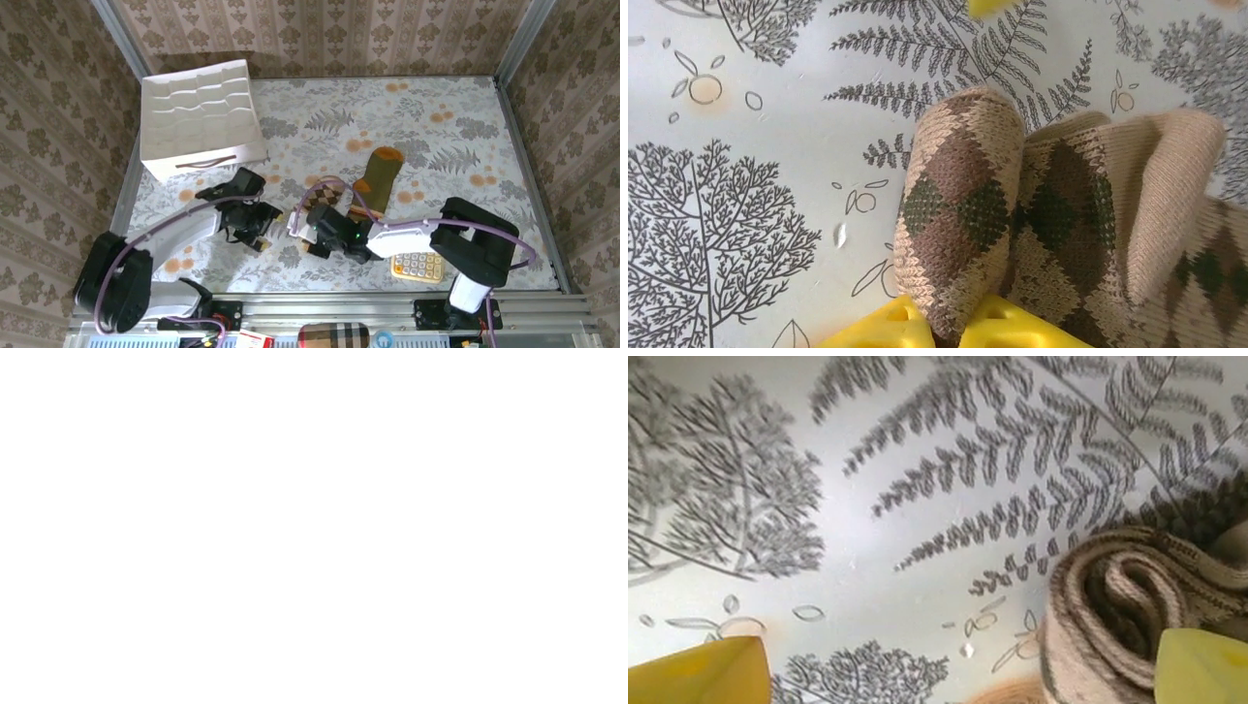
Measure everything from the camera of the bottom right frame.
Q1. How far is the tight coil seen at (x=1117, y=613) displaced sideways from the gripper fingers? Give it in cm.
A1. 3.4 cm right

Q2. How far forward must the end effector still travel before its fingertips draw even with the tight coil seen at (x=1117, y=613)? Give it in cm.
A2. 3.2 cm

